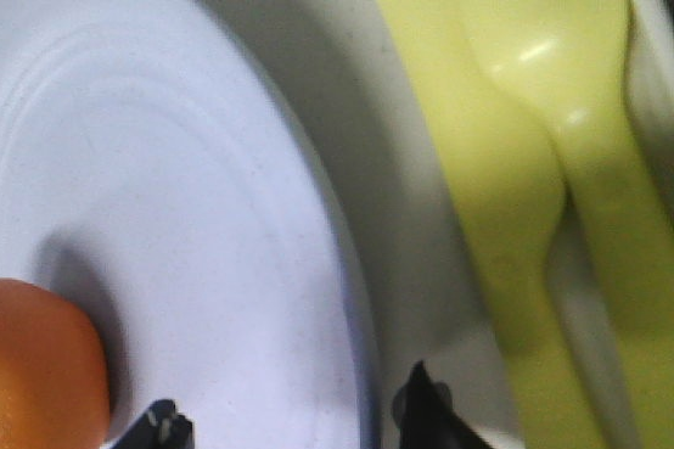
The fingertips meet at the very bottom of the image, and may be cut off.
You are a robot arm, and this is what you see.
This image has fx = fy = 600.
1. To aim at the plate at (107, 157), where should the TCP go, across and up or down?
left 0.059 m, up 0.039 m
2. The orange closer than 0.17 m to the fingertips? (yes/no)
yes
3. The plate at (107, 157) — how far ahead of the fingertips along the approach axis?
about 0.096 m
